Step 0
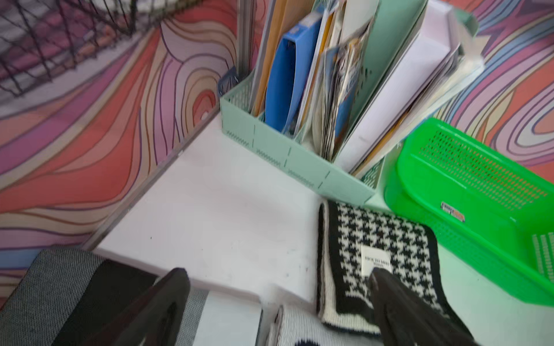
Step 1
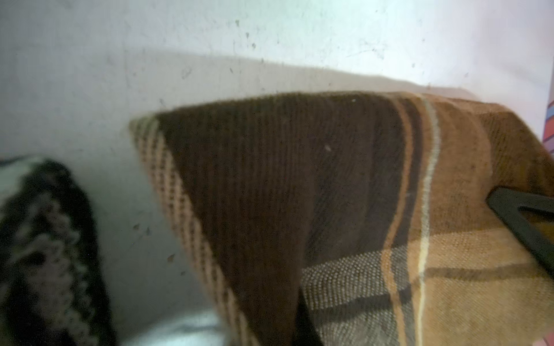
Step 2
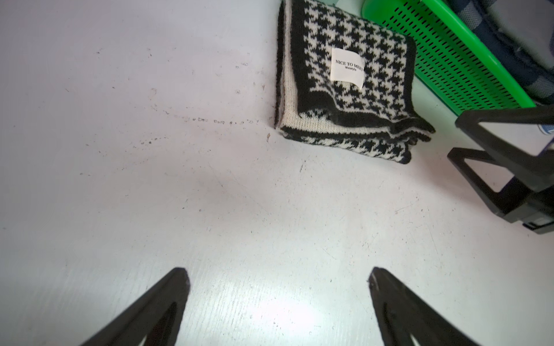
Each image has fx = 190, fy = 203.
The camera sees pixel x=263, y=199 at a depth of 0.226 m.
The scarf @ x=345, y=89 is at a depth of 0.234 m.
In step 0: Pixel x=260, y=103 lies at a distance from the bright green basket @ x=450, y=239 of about 0.423 m.
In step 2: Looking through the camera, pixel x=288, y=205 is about 0.235 m away.
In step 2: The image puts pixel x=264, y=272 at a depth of 0.213 m.
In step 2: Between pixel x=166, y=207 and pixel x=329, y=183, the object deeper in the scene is pixel x=329, y=183.
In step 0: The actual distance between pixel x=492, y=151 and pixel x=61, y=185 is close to 0.801 m.
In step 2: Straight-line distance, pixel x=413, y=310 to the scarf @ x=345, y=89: 0.218 m.
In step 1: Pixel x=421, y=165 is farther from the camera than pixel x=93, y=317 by 0.035 m.
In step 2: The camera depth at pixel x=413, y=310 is 0.068 m.
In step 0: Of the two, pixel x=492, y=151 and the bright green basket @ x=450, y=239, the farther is pixel x=492, y=151.
